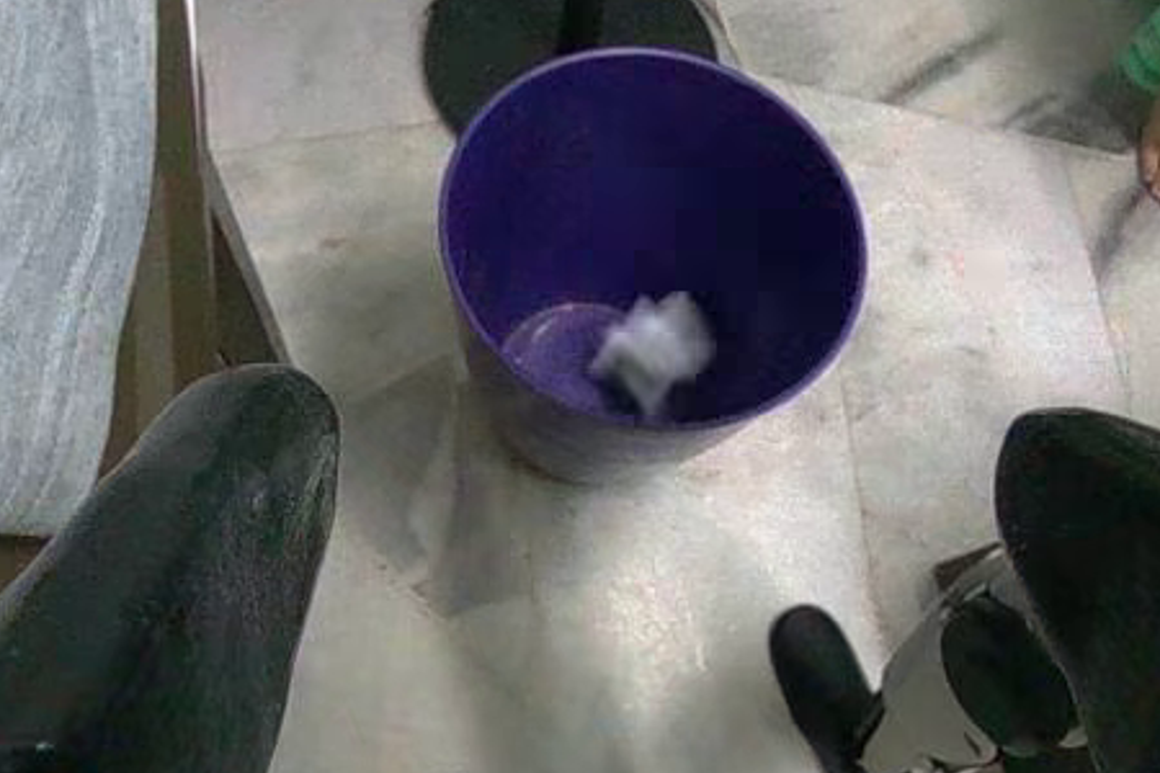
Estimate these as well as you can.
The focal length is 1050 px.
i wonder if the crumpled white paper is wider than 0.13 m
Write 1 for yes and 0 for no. 0
